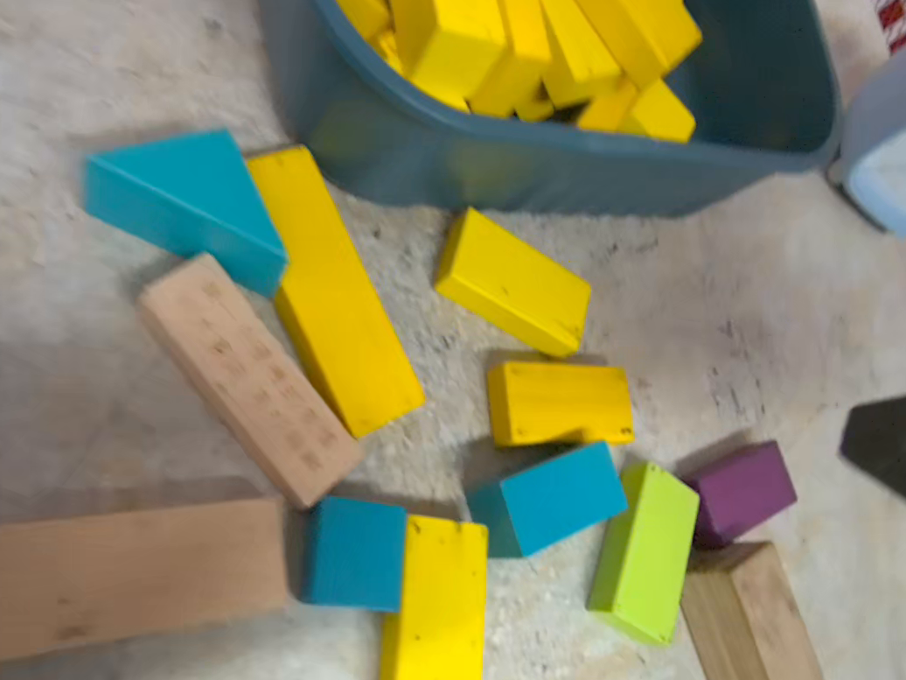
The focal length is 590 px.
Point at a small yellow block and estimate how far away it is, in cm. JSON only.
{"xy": [507, 283], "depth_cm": 22.1}
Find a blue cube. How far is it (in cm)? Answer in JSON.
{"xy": [355, 560], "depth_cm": 17.6}
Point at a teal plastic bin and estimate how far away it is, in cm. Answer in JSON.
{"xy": [396, 148], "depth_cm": 17.9}
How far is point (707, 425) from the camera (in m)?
0.275
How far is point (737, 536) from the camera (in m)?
0.249
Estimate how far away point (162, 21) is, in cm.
20.1
